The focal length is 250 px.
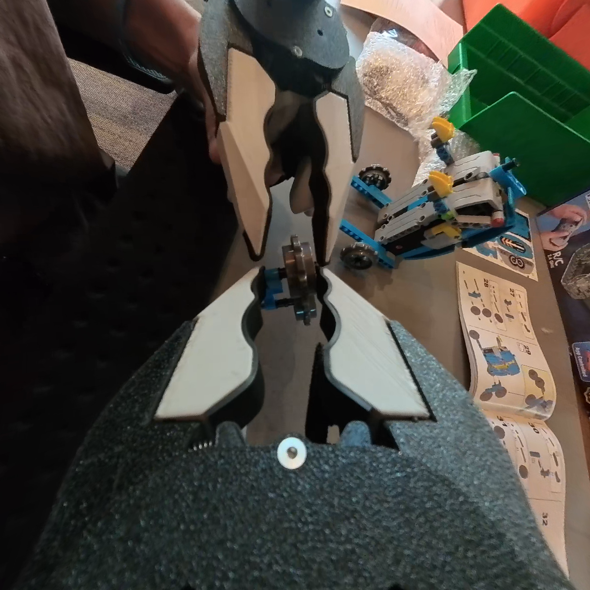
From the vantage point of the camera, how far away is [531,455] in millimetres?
270

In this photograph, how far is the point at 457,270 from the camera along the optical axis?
334 millimetres

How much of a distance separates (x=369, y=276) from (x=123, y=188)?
0.250 metres

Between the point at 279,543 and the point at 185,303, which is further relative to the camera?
the point at 185,303

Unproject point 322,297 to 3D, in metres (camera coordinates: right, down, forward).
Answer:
(0.014, 0.001, 0.125)

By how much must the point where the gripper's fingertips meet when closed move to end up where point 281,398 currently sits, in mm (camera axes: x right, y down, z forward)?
(-11, 107, 66)

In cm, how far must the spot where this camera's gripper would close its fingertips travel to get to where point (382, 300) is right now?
16.6

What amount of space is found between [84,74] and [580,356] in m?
1.697

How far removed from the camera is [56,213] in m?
0.199

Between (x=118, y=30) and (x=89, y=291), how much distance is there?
0.207 meters

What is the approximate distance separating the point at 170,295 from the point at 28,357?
0.089 m

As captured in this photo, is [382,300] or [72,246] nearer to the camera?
[72,246]

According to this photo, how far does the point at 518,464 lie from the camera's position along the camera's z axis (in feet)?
0.860

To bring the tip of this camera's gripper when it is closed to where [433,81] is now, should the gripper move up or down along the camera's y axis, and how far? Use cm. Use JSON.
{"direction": "up", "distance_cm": 29.4}

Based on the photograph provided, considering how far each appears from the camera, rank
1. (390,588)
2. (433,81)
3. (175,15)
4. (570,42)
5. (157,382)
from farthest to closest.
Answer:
(570,42), (433,81), (175,15), (157,382), (390,588)

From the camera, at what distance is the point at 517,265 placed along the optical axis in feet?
1.251

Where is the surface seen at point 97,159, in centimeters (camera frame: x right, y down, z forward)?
(-16.7, -11.5, 21.0)

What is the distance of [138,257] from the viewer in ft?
0.634

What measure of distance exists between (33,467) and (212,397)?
0.168 m

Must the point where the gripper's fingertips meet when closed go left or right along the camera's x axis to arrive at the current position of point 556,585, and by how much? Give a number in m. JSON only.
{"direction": "right", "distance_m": 0.042}

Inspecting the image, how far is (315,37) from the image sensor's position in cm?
14.1

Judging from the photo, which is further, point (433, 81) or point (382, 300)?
point (433, 81)

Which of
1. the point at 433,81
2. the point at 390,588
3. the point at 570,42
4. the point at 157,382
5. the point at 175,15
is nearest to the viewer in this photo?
the point at 390,588

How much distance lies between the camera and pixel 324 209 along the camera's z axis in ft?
0.452

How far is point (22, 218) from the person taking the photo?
0.173 metres

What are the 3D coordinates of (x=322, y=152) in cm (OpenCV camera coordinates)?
(1.6, -8.2, 14.2)

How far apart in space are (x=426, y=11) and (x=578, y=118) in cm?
35.5
